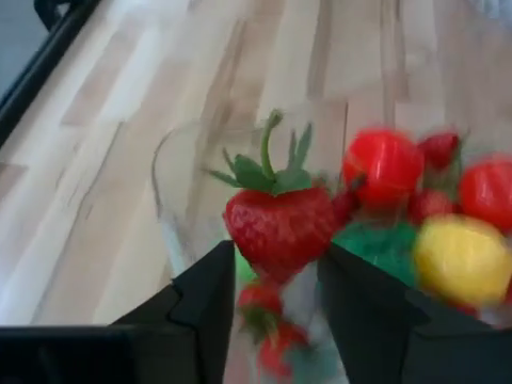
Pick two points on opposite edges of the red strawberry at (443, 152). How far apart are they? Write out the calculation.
True span: about 2.6 cm
Opposite edges: (435, 134), (449, 164)
Span in pixels = sqrt((449 - 435)^2 + (164 - 134)^2) = 33 px
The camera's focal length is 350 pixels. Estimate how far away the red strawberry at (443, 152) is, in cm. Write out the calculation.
Depth = focal length * true span / span in pixels = 350 * 2.6 / 33 = 27.6 cm
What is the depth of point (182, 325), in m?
0.057
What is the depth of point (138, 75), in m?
0.404
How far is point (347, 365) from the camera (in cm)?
8.3
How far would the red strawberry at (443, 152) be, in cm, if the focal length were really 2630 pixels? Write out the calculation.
Depth = focal length * true span / span in pixels = 2630 * 2.6 / 33 = 207.2 cm
